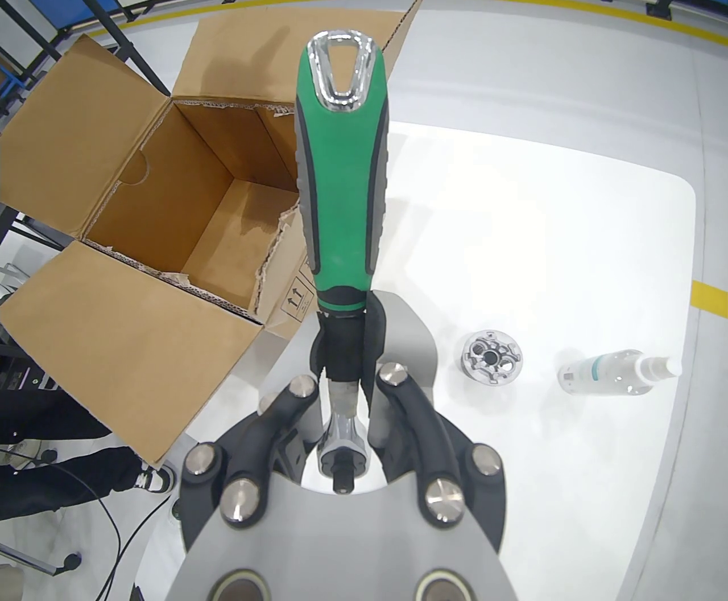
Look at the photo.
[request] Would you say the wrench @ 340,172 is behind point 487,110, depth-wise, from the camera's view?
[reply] no
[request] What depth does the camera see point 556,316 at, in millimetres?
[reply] 330 millimetres
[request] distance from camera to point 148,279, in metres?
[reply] 0.264 metres
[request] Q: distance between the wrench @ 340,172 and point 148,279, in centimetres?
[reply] 26.8 centimetres
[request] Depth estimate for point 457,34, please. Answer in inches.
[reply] 58.3 inches
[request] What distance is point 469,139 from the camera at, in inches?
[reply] 17.1 inches
